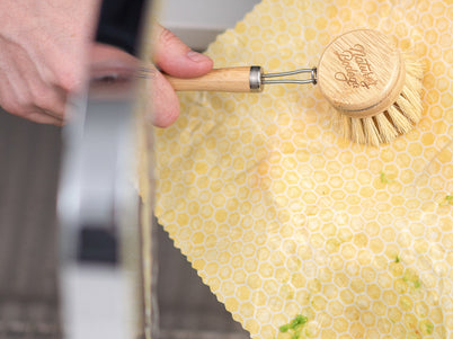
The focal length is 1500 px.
Please work out how wide the wooden dish brush at pixel (345, 85) is. Roughly is fine. Say it as you would aloud. Answer: Six centimetres
Give an estimate of the overall length of the brush bristles at pixel (391, 115). Roughly is fine. Say it as you would aloud. Answer: Six centimetres
In this picture, how far from the camera is the wooden dish brush at pixel (345, 85)? Roughly is fine. Say it as you would aloud. Answer: Ninety-two centimetres
how far away is the brush bristles at pixel (391, 115) from the wooden dish brush at pixel (345, 85)
Roughly is fine. Say it as you would aloud. Answer: Four centimetres
